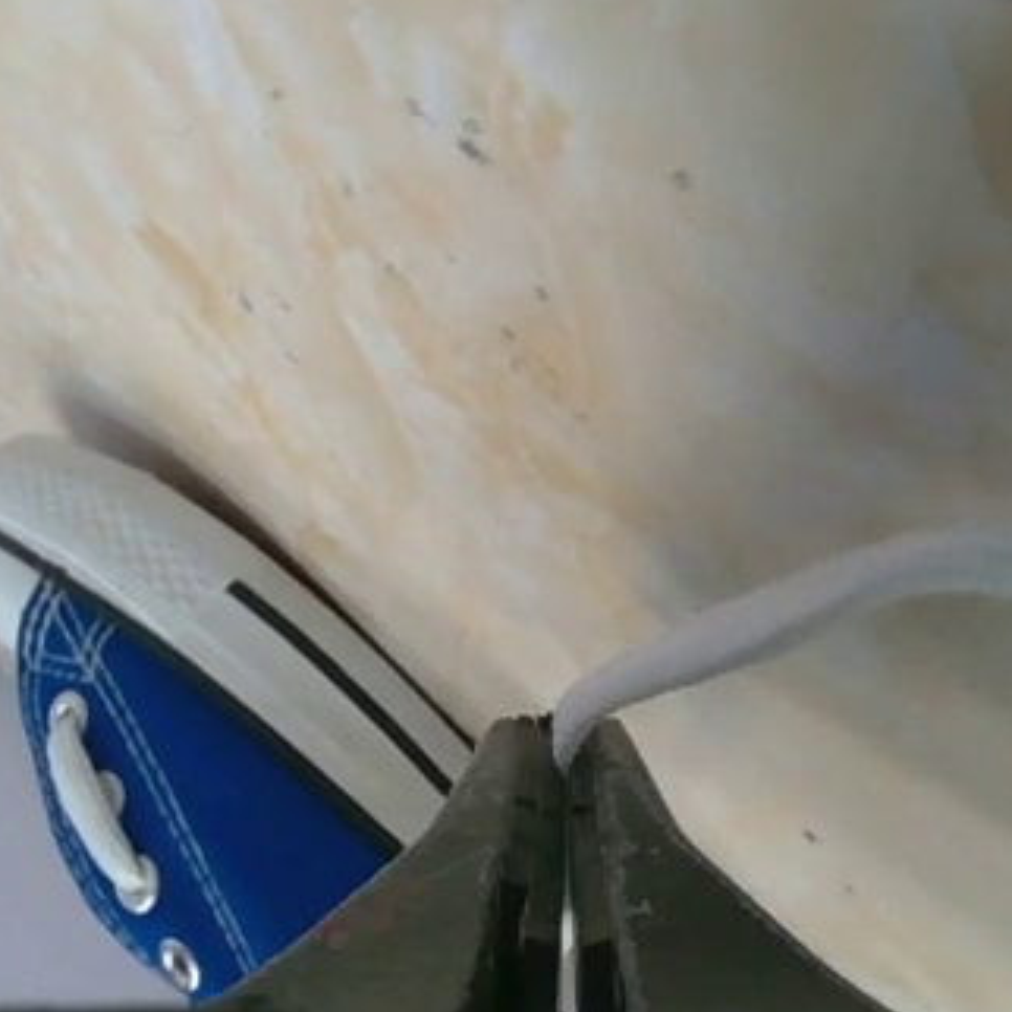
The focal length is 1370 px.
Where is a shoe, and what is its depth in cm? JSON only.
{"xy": [253, 762], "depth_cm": 23.0}
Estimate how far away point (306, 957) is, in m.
0.084
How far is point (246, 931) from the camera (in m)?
0.221
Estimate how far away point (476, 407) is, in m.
0.159
